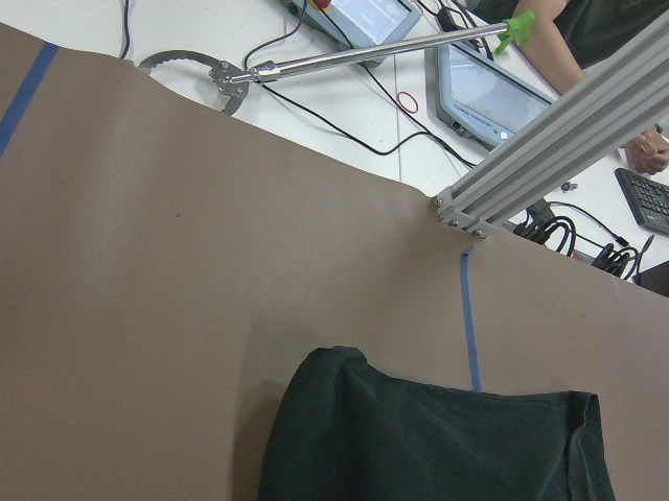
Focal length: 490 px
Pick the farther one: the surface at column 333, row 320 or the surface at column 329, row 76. the surface at column 329, row 76
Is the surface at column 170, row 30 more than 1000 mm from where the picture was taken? no
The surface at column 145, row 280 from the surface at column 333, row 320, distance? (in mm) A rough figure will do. 143 mm
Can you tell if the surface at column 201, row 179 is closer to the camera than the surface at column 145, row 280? no
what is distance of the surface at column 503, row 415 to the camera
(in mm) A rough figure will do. 421 mm
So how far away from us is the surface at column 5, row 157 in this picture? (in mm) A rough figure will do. 311 mm
